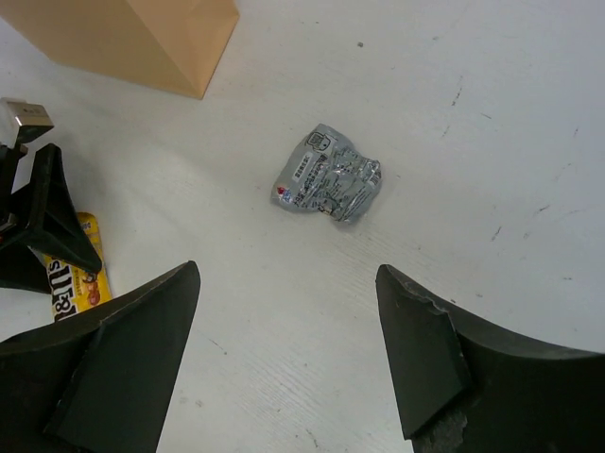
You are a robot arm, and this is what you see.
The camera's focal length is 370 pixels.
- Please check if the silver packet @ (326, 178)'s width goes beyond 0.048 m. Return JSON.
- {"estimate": true}
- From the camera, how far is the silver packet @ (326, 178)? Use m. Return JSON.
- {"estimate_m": 0.331}
